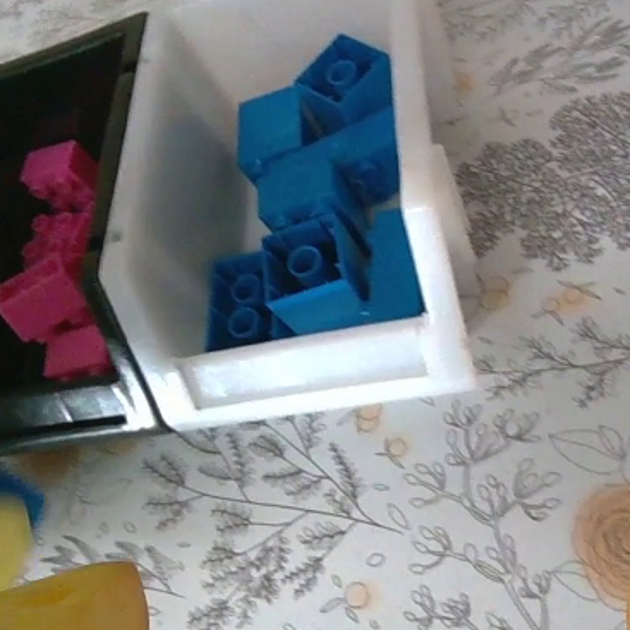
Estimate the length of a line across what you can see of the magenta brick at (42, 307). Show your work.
True span ≈ 3.1 cm
Edges: (24, 271), (54, 331)
Span in pixels = √((54 − 24)² + (331 − 271)²) = 67 px
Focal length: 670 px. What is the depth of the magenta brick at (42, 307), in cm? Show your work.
Depth = focal length × true span / span in pixels = 670 × 3.1 / 67 = 31.0 cm
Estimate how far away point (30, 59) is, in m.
0.309
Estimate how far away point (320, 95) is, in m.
0.284
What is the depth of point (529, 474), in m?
0.235
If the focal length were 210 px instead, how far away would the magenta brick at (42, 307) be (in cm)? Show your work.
Depth = focal length × true span / span in pixels = 210 × 3.1 / 67 = 9.7 cm
